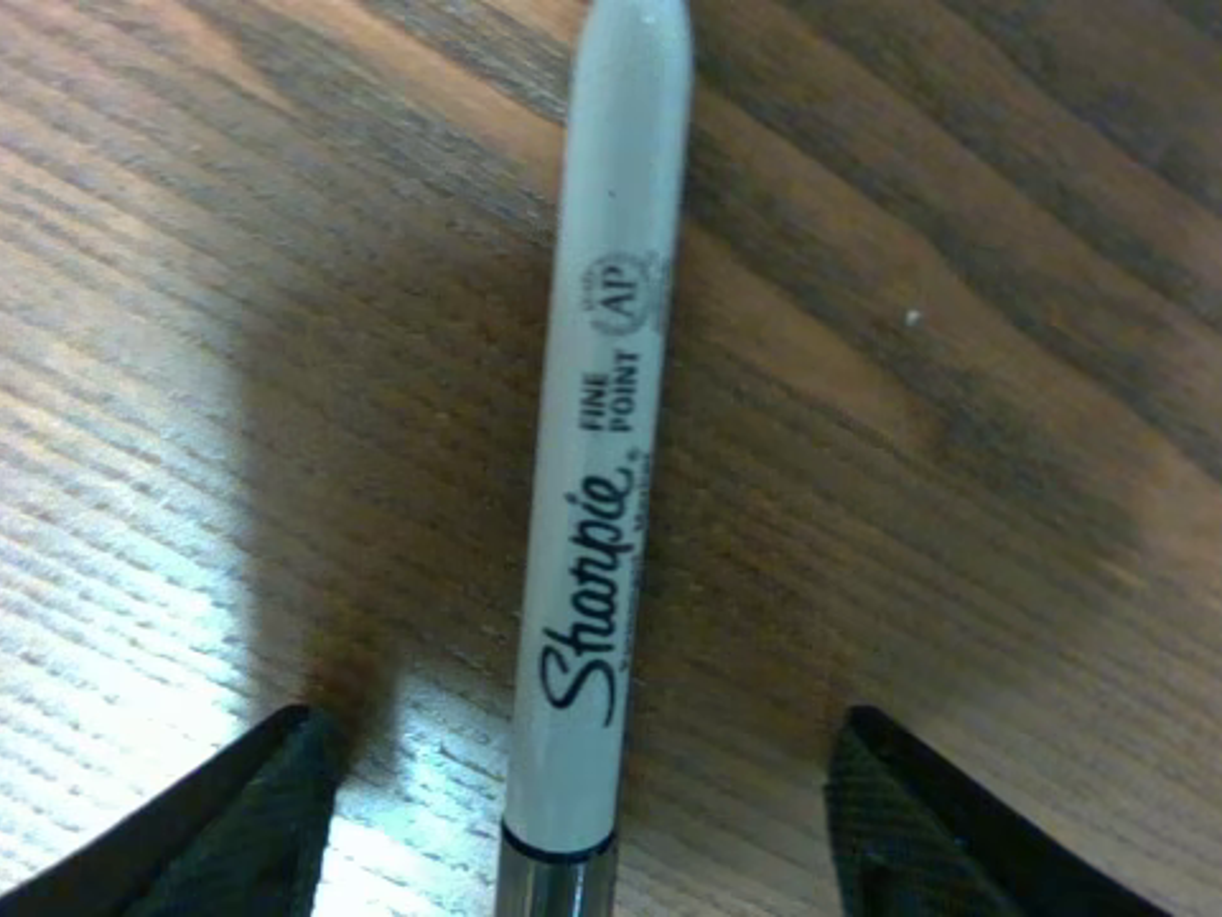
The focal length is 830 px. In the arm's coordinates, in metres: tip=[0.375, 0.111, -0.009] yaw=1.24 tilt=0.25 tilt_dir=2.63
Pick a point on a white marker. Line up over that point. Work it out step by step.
White marker: at (632, 72)
Spot straight below the gripper: (565, 752)
Offset right in the picture ≈ 0.004 m
Offset up in the picture ≈ 0.070 m
Picture right, in the arm's axes = (cos(yaw), sin(yaw)) = (cos(1.24), sin(1.24)) = (0.325, 0.946)
Picture up, in the arm's axes = (-sin(yaw), cos(yaw)) = (-0.946, 0.325)
Move = offset right * picture right + offset up * picture up = 0.004 * (0.325, 0.946) + 0.070 * (-0.946, 0.325) = (-0.065, 0.027) m
Goal = tip + move = (0.375, 0.111) + (-0.065, 0.027) = (0.310, 0.138) m
Length of the move = sqrt((-0.065)^2 + 0.027^2) = 0.070 m
Lined up to begin with (within 0.02 m)? 0.070 >= 0.02, so no
